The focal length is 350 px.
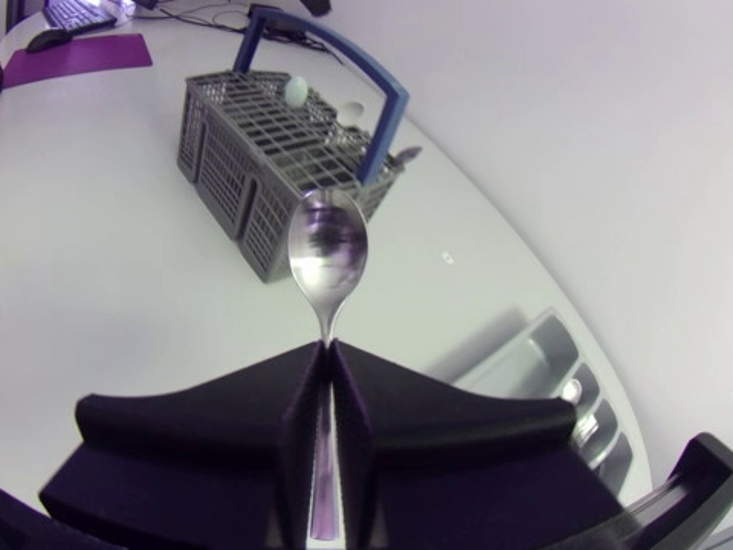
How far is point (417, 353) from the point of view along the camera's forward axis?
36.6cm

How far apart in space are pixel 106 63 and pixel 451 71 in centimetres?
73.9

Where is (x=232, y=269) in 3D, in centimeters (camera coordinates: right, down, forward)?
(-13.1, -0.5, 32.6)

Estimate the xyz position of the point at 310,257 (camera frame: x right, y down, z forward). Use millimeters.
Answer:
(-18, -6, 113)

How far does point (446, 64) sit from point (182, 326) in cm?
74.2

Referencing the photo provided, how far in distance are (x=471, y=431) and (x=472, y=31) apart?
2.640 feet

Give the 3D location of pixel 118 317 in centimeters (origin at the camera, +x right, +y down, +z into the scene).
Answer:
(-21.0, 3.9, 24.0)

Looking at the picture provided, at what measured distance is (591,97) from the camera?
1.555 ft

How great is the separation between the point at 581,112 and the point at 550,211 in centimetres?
20.6

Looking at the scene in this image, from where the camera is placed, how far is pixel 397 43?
0.737 meters

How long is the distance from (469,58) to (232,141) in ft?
1.969

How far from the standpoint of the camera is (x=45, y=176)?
265mm

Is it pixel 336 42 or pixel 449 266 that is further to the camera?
pixel 449 266

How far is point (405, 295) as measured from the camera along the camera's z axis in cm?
41.2

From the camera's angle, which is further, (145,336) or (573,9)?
(573,9)

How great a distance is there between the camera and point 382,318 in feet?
1.227

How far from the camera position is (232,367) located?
269 millimetres

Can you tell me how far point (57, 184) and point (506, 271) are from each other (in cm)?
65.8

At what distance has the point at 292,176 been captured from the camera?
26.0 cm

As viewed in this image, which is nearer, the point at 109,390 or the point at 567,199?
the point at 109,390

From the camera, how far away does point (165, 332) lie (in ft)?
0.841

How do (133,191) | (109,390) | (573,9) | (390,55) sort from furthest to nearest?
(390,55) → (573,9) → (133,191) → (109,390)

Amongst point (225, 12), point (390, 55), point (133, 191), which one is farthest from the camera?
point (225, 12)
